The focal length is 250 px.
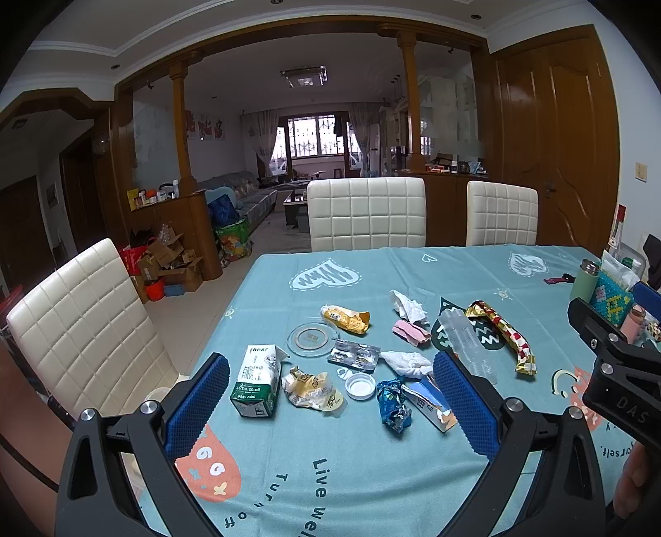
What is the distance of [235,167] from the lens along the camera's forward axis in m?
4.774

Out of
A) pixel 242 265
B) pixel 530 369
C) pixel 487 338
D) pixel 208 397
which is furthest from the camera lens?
pixel 242 265

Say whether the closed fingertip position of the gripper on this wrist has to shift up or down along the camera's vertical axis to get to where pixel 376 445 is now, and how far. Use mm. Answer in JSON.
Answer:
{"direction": "down", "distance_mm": 152}

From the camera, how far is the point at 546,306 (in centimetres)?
41.6

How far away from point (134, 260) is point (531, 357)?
265.0 centimetres

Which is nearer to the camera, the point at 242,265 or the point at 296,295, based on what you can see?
the point at 296,295

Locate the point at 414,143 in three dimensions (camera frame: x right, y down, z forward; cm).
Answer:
(69.3, -113.6, 180.8)

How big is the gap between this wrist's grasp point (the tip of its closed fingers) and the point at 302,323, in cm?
33.0

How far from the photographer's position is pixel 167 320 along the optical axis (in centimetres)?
173.2

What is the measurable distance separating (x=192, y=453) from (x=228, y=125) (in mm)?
5538

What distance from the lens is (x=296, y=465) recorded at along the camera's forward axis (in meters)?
0.224

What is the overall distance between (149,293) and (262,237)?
1686 millimetres

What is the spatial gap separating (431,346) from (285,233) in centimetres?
317.6

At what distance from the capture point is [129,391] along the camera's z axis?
47.1 centimetres

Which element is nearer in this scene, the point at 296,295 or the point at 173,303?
the point at 296,295

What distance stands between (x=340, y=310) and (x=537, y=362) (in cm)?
36.6

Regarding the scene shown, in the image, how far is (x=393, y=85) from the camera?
3.468 m

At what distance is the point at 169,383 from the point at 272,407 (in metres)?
0.590

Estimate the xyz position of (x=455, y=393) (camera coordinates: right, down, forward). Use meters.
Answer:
(0.051, 0.046, 0.087)

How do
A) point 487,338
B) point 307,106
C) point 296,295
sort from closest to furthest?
point 487,338 → point 296,295 → point 307,106

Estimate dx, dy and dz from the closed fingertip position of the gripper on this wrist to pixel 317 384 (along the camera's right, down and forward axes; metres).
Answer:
(-0.016, 0.096, 0.170)

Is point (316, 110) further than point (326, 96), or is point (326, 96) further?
point (316, 110)

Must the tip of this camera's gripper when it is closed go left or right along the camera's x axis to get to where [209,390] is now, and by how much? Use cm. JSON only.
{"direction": "left", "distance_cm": 4.9}

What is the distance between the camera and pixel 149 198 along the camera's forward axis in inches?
77.64

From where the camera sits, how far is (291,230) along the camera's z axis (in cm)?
342.2

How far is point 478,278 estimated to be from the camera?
1.794 feet

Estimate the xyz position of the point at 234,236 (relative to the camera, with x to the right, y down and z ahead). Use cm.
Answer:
(-103.1, -47.1, 256.1)
